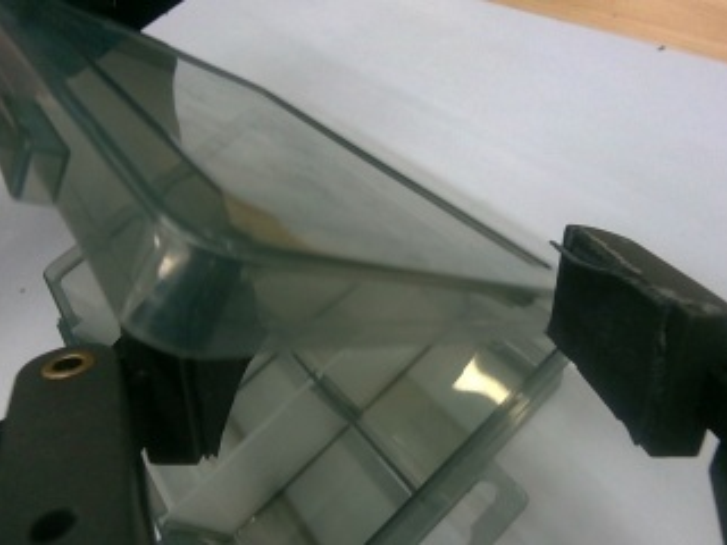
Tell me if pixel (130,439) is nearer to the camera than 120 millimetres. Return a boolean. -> True
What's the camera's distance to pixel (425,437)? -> 17.9 centimetres.
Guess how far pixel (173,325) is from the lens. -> 7.0 centimetres.
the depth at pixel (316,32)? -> 36.4 centimetres.
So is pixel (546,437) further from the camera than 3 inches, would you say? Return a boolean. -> True
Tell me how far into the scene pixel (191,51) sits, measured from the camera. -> 41.1 centimetres.
